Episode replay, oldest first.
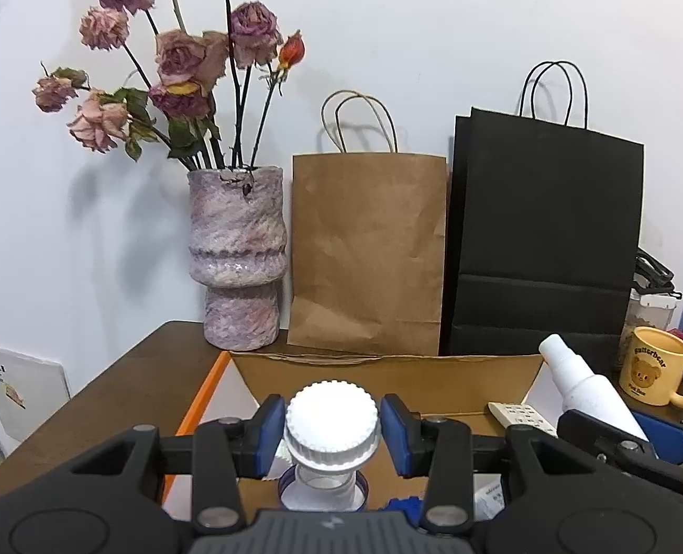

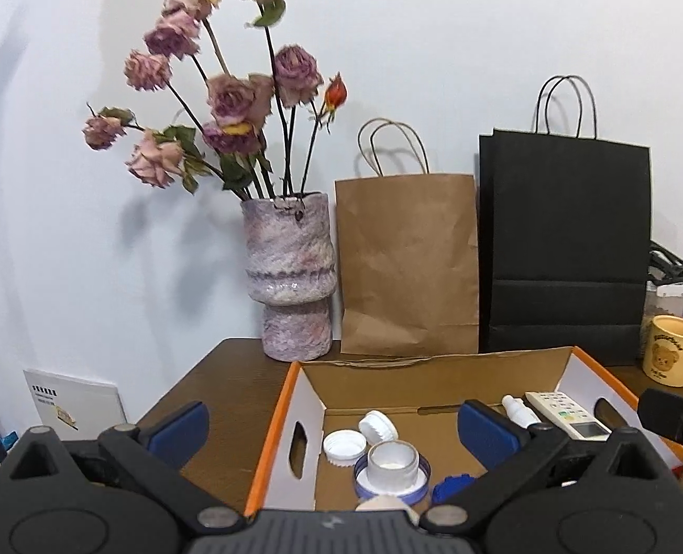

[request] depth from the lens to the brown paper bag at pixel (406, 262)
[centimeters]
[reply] 55.8 cm.
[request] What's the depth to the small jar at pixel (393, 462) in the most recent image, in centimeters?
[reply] 30.6 cm.
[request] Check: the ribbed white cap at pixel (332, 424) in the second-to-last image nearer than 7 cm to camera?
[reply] No.
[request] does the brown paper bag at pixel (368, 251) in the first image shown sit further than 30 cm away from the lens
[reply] Yes.
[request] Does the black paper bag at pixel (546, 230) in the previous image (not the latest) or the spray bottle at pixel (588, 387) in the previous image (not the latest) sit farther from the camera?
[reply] The black paper bag.
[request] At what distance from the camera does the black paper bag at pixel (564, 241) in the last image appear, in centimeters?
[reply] 46.9 cm.
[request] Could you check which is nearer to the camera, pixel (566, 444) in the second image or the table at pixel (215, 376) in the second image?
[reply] Pixel (566, 444) in the second image.
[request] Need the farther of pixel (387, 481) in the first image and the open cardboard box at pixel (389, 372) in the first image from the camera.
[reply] The open cardboard box at pixel (389, 372) in the first image.
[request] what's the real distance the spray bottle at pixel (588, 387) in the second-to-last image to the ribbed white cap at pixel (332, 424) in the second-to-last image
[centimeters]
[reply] 11.8 cm.
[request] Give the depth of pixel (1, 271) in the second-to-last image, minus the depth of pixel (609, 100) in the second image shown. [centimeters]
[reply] 17.9 cm.
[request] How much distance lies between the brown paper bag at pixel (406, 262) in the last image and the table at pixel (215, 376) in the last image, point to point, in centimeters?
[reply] 32.4 cm.
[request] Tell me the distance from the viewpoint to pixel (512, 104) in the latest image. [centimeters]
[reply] 53.5 cm.
